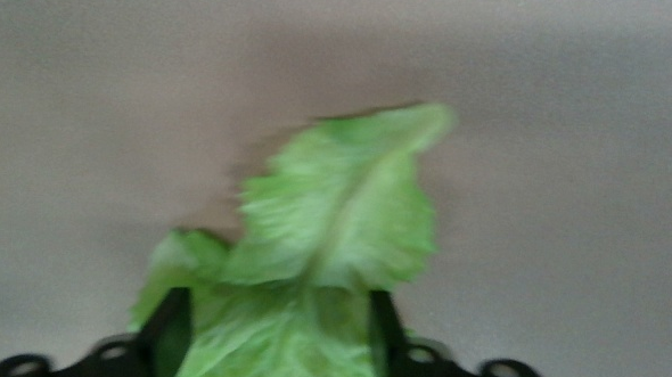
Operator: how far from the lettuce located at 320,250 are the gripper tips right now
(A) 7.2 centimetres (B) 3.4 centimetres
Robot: (B)
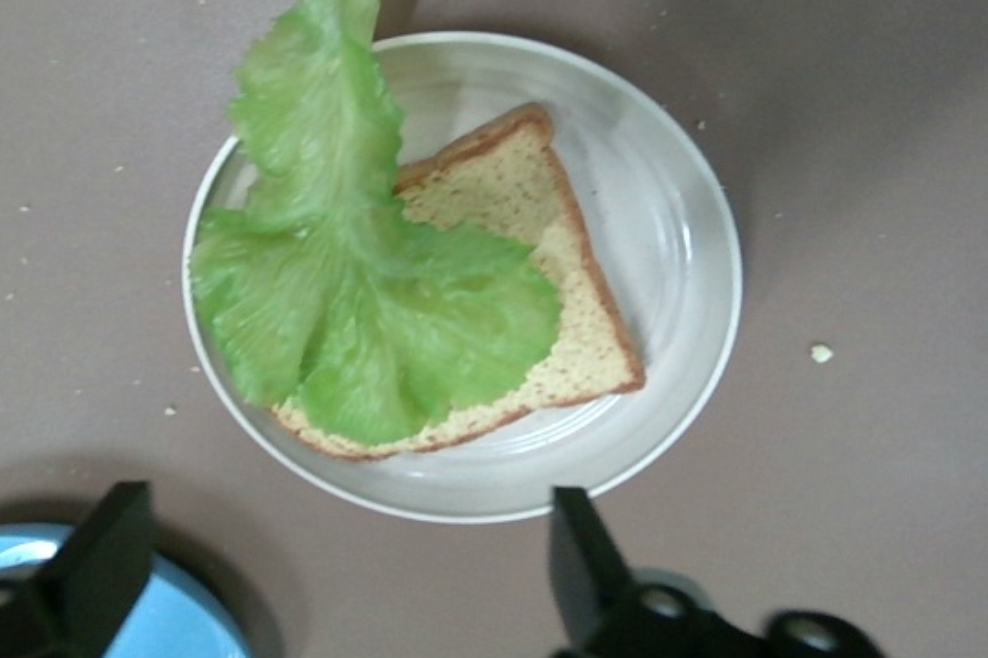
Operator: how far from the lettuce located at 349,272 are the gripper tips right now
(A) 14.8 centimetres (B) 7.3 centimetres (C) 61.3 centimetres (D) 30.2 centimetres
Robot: (B)
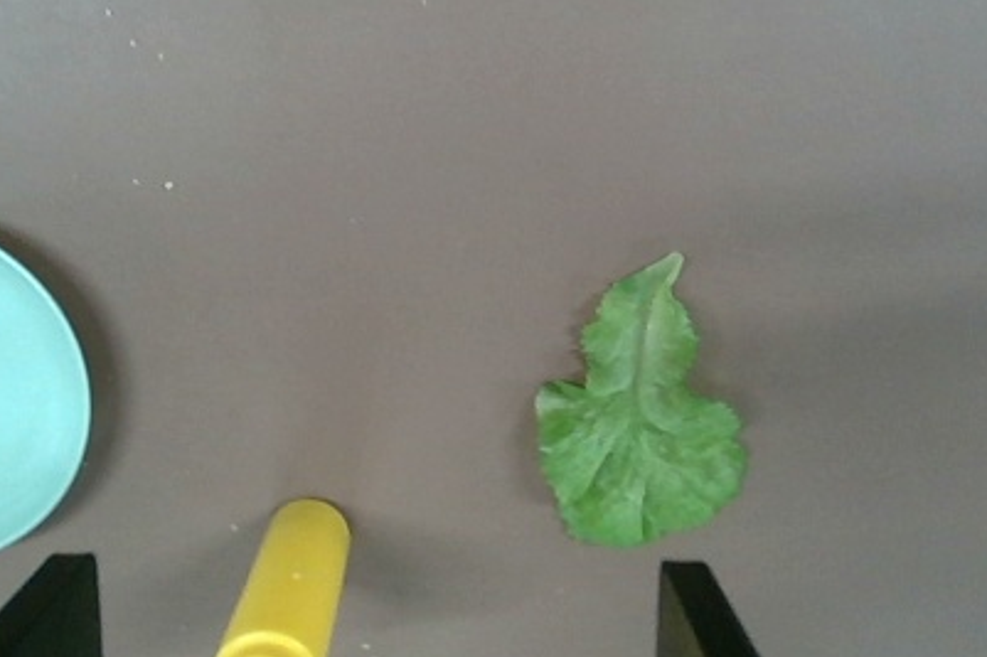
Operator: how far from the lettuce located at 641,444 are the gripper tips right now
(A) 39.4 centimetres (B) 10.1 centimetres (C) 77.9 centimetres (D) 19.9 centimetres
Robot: (A)
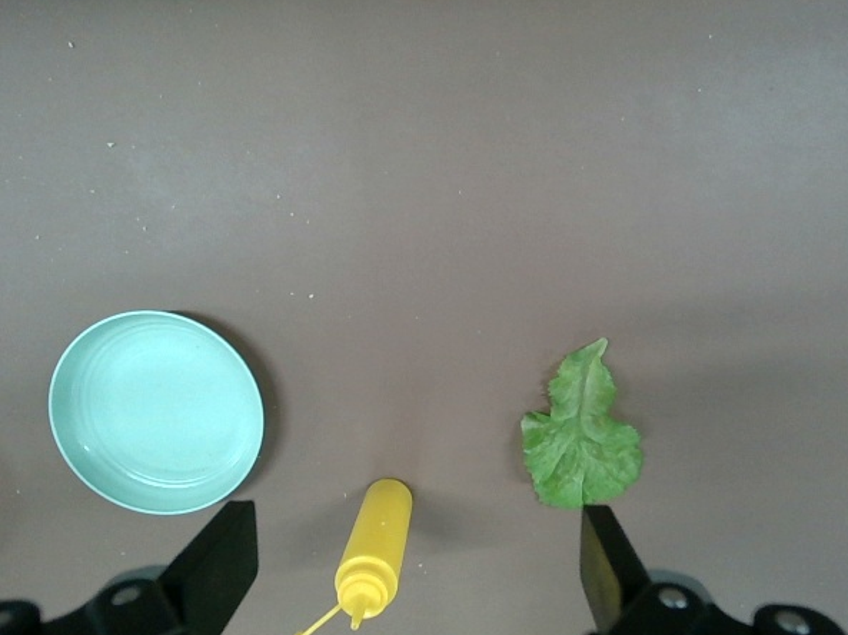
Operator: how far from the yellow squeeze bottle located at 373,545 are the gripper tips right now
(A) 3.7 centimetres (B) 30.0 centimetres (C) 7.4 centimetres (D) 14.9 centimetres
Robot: (B)
